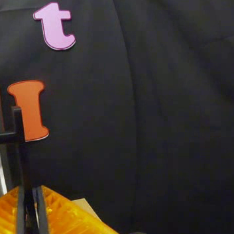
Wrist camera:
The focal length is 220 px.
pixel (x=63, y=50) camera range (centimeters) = 84.7
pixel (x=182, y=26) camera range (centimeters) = 81.7
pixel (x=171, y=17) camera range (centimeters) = 84.2
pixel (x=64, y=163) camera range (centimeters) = 86.9
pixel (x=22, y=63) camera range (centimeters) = 77.4
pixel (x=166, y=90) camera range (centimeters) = 92.5
